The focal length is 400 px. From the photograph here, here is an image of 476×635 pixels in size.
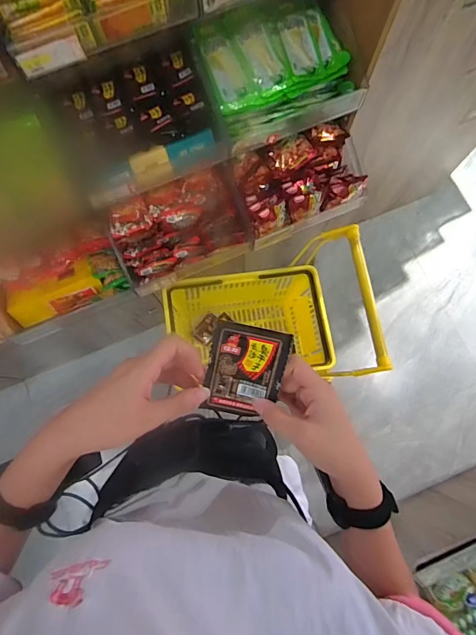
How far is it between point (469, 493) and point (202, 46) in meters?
1.445

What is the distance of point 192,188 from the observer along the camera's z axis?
0.907m

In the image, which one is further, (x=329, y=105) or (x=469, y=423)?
(x=469, y=423)

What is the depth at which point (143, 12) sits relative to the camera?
597mm

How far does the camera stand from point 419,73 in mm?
835

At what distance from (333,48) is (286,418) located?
0.774 meters

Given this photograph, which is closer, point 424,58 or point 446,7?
point 446,7

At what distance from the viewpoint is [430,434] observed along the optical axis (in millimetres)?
1428

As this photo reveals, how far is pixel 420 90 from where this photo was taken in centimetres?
89.3

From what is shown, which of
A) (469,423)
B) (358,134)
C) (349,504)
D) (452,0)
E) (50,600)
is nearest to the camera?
(50,600)

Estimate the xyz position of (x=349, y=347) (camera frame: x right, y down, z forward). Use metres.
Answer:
(0.421, 0.115, 1.494)

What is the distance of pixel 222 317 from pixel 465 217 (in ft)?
3.626

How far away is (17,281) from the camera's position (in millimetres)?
905

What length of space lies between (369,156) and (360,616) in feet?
3.463

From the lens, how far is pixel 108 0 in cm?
57.7

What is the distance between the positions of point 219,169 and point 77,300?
44.6 cm

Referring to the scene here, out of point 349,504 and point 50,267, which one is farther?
point 50,267

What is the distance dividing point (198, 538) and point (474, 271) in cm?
159.7

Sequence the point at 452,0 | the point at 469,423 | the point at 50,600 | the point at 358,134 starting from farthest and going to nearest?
1. the point at 469,423
2. the point at 358,134
3. the point at 452,0
4. the point at 50,600

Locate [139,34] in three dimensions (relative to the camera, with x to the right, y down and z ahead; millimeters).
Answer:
(-155, -447, 627)

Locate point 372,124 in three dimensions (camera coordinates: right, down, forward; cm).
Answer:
(31.2, -44.6, 91.9)

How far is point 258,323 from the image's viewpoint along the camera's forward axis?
1.261m

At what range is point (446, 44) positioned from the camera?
2.548 feet
